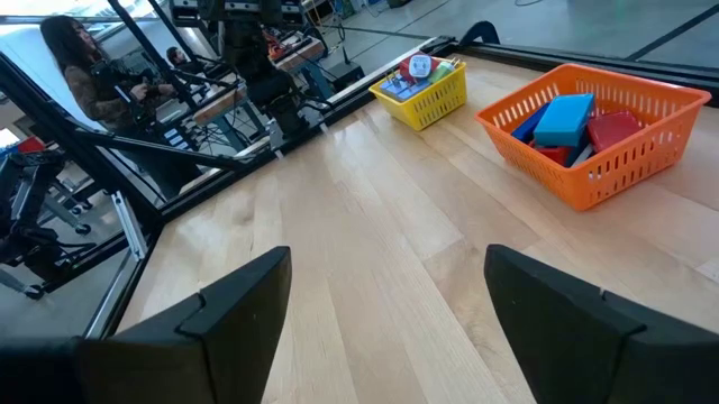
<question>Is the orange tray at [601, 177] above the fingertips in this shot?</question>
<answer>Yes</answer>
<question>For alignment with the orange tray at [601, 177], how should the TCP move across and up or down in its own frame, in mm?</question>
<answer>Right: 172mm, down: 24mm</answer>
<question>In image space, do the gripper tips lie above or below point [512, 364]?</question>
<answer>Above</answer>
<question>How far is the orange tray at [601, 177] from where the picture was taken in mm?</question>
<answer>Roughly 270mm</answer>
